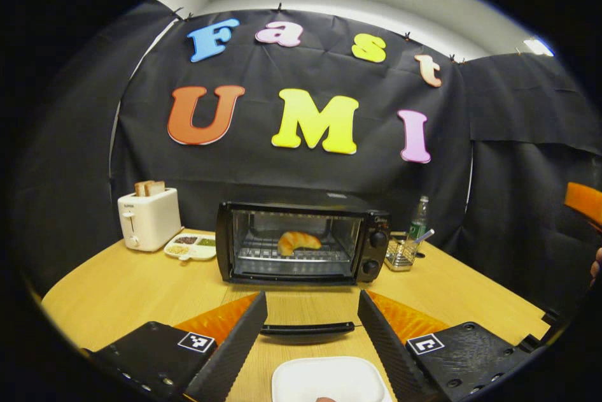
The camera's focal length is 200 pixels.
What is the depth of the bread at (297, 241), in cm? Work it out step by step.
True size ≈ 8.5 cm
Edges: (277, 246), (316, 237)
Apparent size = √((316 - 277)² + (246 - 237)²) = 40 px
Distance from the camera = focal length × true size / apparent size = 200 × 8.5 / 40 = 42.5 cm
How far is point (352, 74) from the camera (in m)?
0.706
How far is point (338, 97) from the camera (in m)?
0.712
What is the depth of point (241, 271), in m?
0.358
